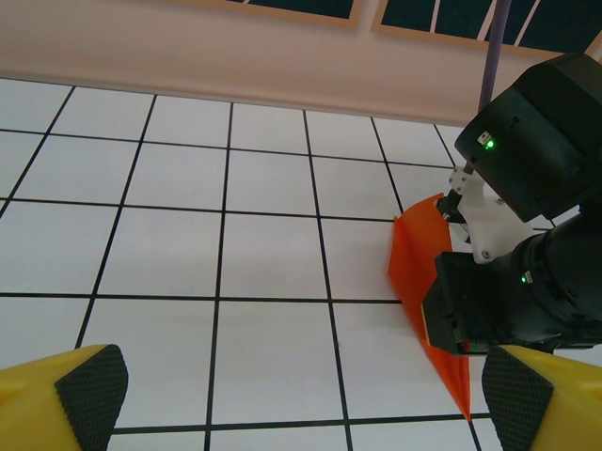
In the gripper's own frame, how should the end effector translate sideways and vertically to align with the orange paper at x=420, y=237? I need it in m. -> The gripper should go 0.123 meters to the right and 0.108 meters down.
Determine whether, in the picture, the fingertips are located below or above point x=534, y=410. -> The fingertips appear above point x=534, y=410 in the picture.
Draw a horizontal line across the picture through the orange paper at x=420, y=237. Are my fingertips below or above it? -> In the picture, the fingertips are below the orange paper at x=420, y=237.
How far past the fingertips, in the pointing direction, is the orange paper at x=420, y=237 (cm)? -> 27.3 centimeters or so.
